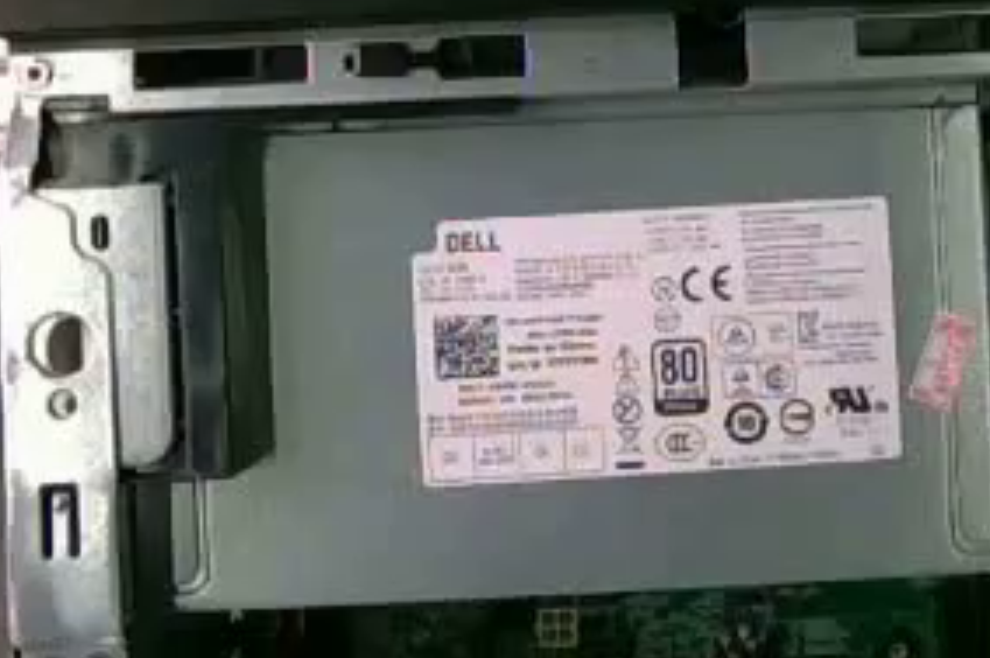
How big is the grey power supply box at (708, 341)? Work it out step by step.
Real span ≈ 11.5 cm
Endpoints: (271, 364), (984, 328)
Apparent span = sqrt((984 - 271)^2 + (364 - 328)^2) = 714 px
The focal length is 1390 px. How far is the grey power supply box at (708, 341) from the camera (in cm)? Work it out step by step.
Distance = focal length * real span / apparent span = 1390 * 11.5 / 714 = 22.4 cm
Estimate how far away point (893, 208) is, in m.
0.224
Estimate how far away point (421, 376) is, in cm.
22.2
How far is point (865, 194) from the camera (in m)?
0.224
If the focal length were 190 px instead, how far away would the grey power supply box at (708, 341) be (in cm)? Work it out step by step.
Distance = focal length * real span / apparent span = 190 * 11.5 / 714 = 3.1 cm
